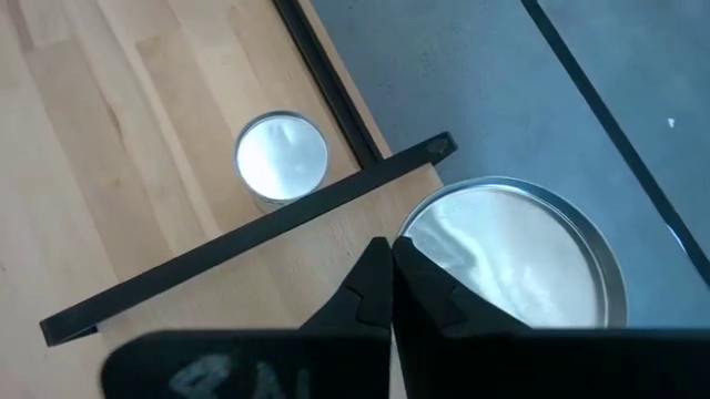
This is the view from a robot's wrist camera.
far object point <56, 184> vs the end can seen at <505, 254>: point <56, 184>
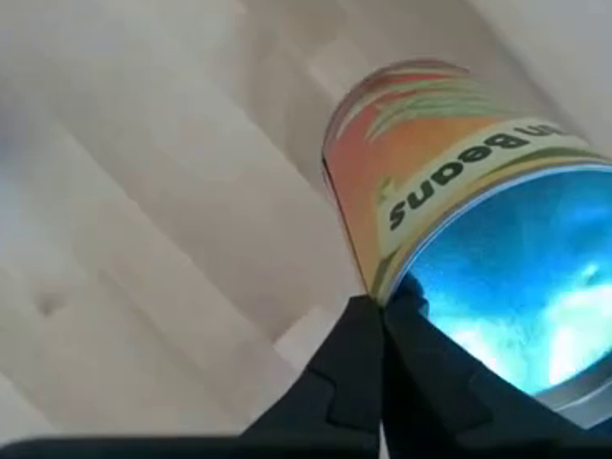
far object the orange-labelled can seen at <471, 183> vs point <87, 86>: point <87, 86>
